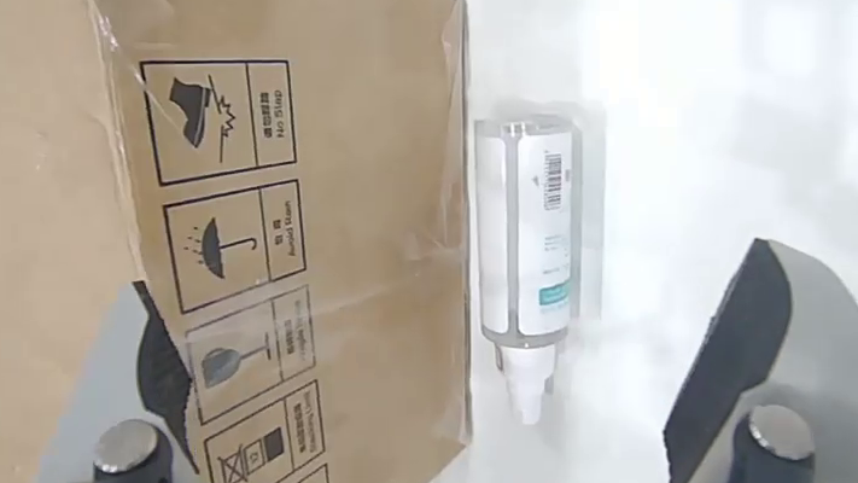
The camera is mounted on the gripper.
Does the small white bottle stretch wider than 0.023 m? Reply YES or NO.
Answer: YES
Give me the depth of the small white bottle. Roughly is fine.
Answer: 0.22 m
